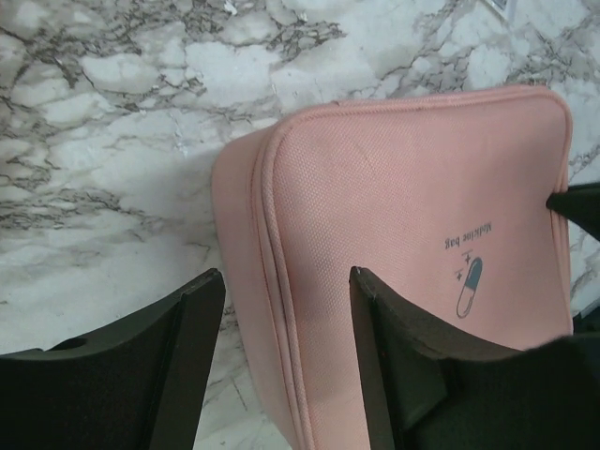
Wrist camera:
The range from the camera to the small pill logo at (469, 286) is 23 cm.
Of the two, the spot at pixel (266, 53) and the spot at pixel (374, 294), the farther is the spot at pixel (266, 53).
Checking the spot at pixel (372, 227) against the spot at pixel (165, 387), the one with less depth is the spot at pixel (165, 387).
